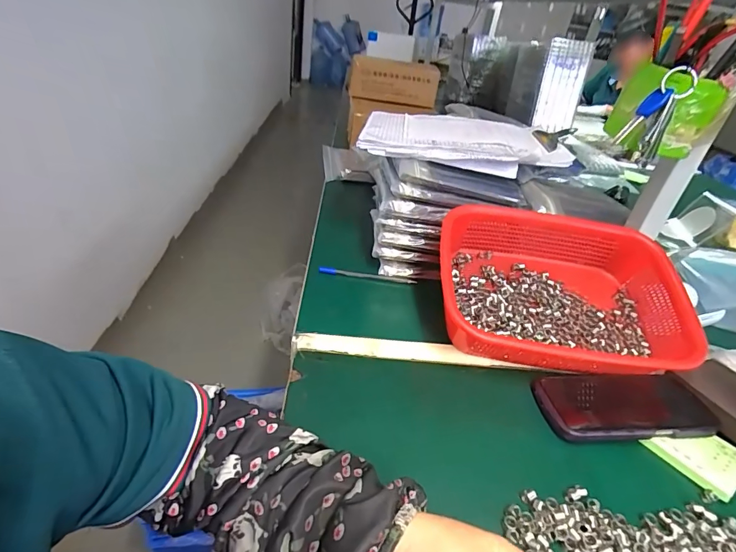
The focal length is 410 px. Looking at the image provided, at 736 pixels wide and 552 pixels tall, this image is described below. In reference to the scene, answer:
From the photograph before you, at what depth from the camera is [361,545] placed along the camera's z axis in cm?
24.0

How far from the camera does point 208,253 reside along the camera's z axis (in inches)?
81.09

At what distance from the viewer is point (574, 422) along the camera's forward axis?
1.359 feet

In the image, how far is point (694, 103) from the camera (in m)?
0.431

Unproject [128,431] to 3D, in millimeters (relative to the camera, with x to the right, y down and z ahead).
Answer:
(-151, 98, 262)

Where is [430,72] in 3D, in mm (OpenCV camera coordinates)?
(193, -625, 1273)

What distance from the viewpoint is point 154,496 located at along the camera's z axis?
0.279m

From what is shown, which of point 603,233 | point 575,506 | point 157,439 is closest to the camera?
point 157,439

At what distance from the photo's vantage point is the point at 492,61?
2.038 metres

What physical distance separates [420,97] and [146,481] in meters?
1.257

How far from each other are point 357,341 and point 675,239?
31.74 inches

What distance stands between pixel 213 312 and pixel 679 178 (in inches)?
63.71

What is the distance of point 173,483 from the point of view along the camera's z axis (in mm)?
284

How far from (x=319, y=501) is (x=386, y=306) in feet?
1.302

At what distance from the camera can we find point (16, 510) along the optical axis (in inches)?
7.91

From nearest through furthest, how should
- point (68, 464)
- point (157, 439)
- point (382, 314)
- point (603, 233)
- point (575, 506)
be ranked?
point (68, 464), point (157, 439), point (575, 506), point (603, 233), point (382, 314)

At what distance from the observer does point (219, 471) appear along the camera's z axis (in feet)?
0.925

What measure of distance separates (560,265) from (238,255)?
5.815 feet

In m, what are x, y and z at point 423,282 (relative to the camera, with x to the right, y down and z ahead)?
(0.084, 0.010, 0.623)

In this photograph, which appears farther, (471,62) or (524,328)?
(471,62)

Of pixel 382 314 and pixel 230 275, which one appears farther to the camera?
pixel 230 275

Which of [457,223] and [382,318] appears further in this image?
[382,318]

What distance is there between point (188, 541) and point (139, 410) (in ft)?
2.577
